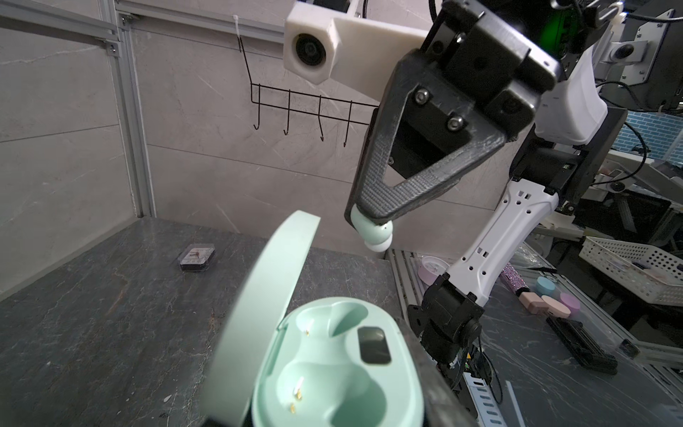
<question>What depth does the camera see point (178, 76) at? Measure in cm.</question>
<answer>58.5</answer>
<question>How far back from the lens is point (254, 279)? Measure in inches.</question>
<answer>2.4</answer>
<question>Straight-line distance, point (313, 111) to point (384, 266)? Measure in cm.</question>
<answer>42.8</answer>
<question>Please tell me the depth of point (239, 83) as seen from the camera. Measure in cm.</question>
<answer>58.4</answer>
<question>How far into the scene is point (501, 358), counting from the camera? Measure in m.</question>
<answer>0.469</answer>
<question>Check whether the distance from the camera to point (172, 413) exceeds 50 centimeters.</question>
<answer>no</answer>
